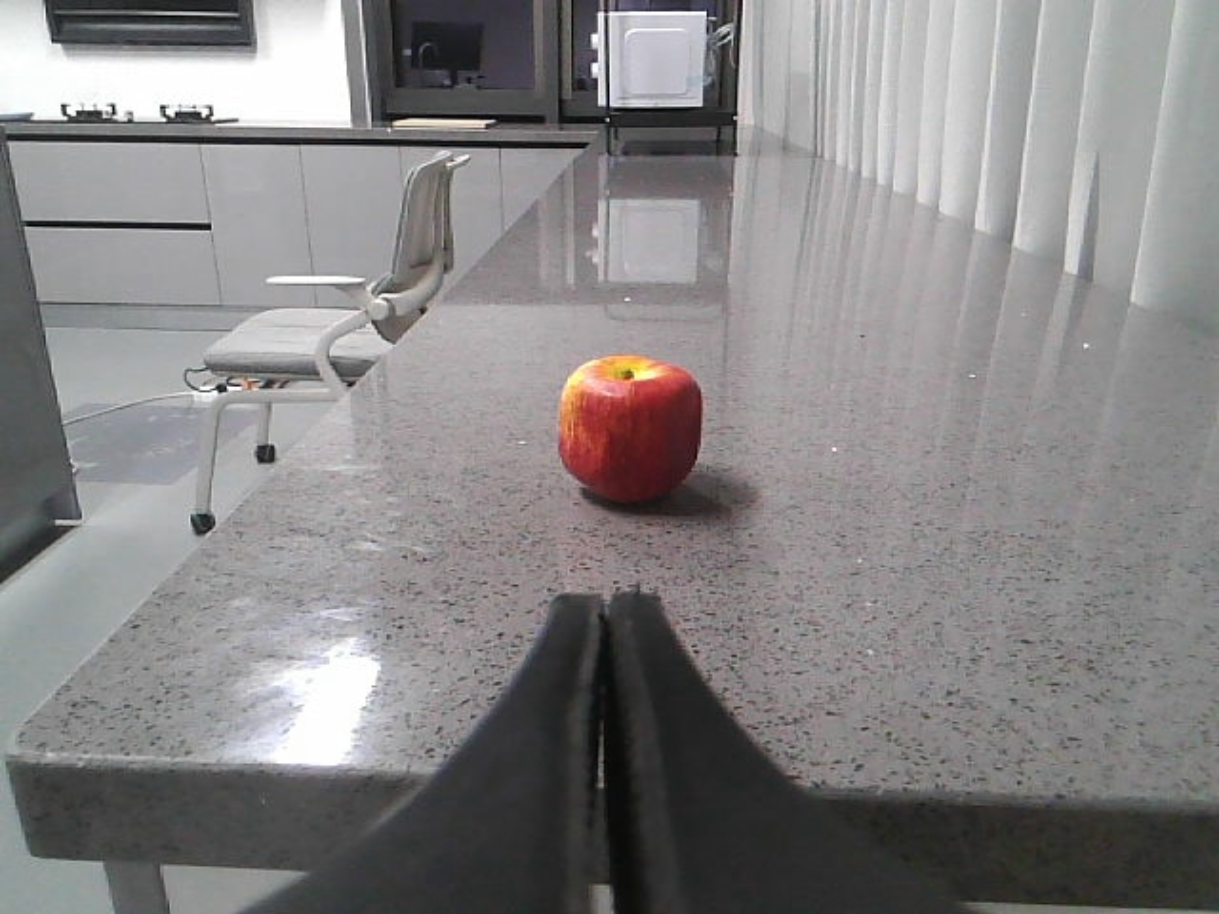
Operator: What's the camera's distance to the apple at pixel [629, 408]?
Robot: It's about 442 mm away.
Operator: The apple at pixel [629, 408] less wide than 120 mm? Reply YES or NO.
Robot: YES
